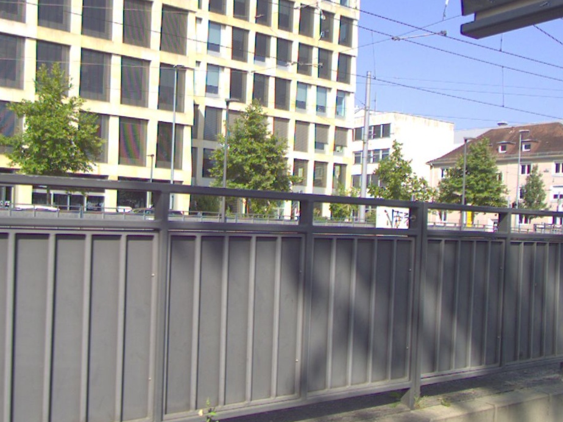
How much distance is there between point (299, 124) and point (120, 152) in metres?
28.1

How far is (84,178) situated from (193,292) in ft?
119

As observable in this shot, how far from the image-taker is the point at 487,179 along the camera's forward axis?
50.0m

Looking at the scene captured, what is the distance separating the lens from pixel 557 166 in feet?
260

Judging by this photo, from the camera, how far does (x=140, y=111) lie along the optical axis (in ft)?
126

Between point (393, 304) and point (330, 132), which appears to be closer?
point (393, 304)

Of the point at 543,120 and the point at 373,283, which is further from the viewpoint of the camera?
the point at 543,120

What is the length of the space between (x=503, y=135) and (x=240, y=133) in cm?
6007

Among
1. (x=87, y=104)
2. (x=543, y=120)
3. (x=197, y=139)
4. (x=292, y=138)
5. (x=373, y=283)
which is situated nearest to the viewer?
(x=373, y=283)

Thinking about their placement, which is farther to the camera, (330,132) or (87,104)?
(330,132)

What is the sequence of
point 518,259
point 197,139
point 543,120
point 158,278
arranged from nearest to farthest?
point 158,278 → point 518,259 → point 197,139 → point 543,120

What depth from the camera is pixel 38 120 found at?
85.7 feet

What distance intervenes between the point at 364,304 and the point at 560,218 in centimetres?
6937

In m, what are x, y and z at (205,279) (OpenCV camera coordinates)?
(-0.28, 0.25, 2.22)

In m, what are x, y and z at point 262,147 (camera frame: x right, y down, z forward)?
(-1.17, -3.54, 35.07)

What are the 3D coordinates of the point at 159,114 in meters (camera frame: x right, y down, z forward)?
(-8.14, -6.20, 39.30)

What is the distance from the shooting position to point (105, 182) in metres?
36.8

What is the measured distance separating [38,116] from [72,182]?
13.6 ft

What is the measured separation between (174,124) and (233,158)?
7.97 meters

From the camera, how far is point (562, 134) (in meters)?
81.9

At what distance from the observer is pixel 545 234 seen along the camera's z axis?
27.9 m

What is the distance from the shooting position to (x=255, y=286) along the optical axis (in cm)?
242

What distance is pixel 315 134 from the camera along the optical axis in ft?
211
